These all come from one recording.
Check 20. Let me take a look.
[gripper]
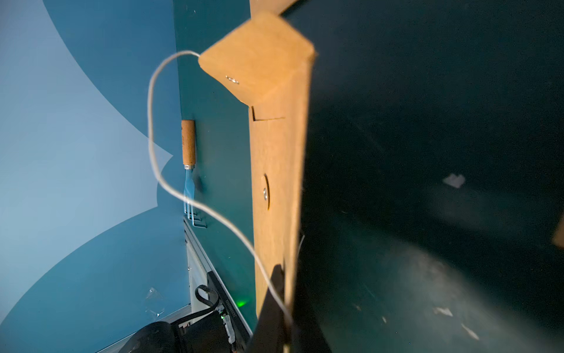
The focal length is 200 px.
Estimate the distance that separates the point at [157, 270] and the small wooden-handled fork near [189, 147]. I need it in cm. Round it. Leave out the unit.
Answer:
40
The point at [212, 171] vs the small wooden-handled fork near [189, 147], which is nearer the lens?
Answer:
point at [212, 171]
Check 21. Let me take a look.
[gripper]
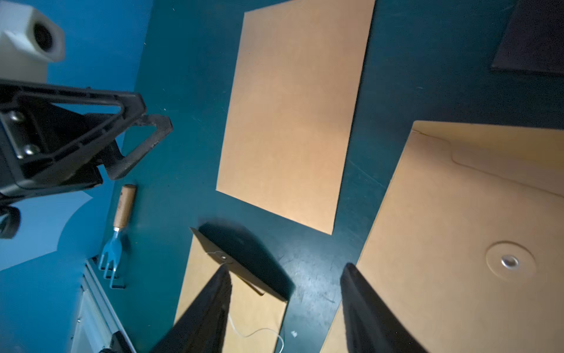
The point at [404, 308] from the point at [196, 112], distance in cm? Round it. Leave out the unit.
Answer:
35
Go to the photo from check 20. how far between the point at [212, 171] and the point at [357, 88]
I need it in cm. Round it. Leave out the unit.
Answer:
27
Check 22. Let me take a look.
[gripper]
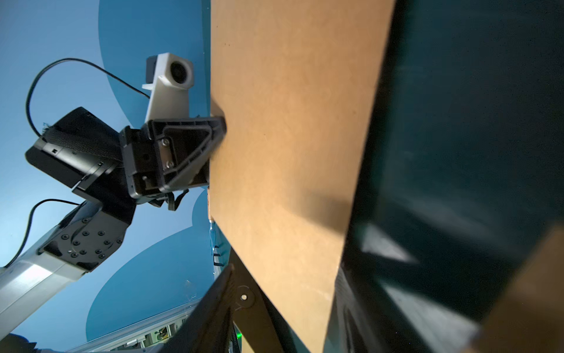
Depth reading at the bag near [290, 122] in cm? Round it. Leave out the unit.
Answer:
10
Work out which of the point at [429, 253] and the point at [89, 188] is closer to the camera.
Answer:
point at [429, 253]
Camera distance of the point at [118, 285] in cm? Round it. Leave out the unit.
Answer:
62
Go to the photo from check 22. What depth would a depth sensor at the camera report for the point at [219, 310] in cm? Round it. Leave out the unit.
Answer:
7
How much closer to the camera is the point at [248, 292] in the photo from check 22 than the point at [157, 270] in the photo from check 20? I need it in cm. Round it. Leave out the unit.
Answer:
36
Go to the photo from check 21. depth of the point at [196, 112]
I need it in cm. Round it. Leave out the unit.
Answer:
33
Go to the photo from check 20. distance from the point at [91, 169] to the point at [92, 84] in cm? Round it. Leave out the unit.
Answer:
17
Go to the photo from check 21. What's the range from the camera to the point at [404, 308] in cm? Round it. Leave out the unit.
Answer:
16
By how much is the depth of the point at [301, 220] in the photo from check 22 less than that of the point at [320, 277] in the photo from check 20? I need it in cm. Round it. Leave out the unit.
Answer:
4
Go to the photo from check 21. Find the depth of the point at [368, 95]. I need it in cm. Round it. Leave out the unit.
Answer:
19
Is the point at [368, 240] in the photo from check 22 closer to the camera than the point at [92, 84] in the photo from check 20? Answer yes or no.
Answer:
yes
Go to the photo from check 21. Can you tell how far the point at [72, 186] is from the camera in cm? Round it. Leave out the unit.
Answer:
15
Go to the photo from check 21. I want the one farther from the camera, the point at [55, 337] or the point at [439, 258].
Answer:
point at [55, 337]
